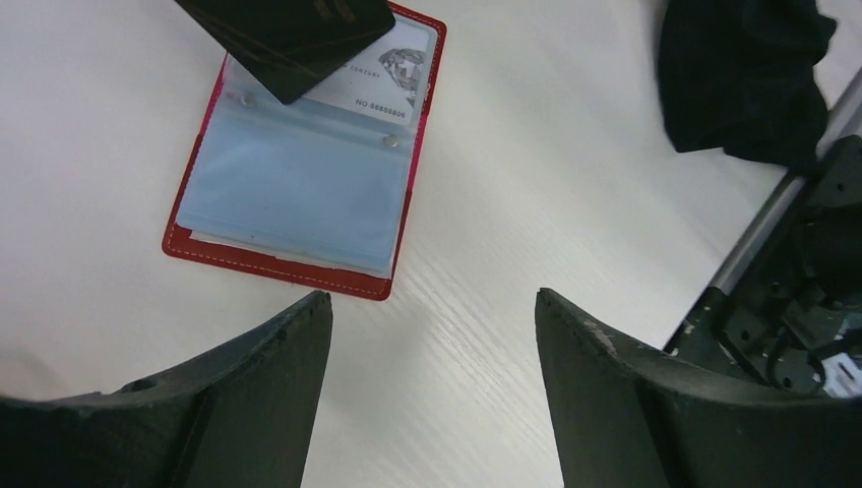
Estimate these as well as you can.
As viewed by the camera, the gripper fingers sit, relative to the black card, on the right.
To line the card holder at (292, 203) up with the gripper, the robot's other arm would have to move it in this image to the right.
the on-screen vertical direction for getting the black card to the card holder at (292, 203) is down
